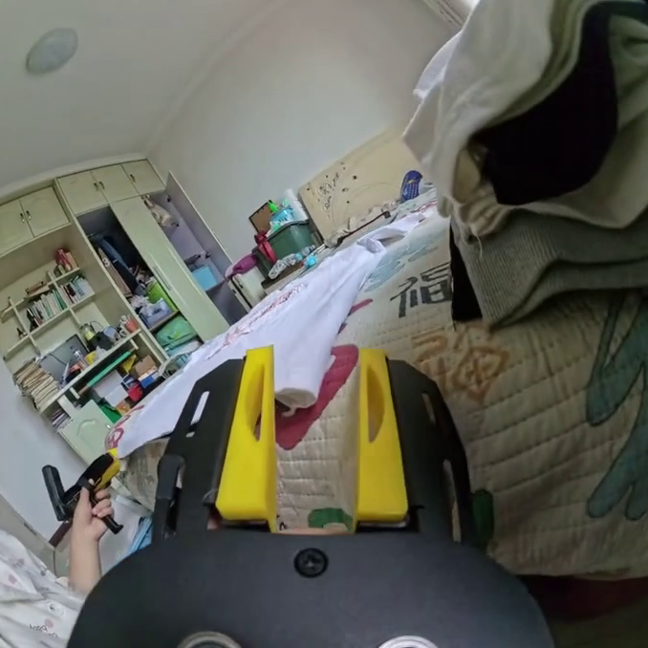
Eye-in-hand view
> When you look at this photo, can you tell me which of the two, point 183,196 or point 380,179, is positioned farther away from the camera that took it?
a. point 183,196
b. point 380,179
a.
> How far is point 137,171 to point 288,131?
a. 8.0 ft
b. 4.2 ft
a.
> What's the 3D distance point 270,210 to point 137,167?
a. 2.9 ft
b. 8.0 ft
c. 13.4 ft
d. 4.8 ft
b.
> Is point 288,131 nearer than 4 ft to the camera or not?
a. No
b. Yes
a.
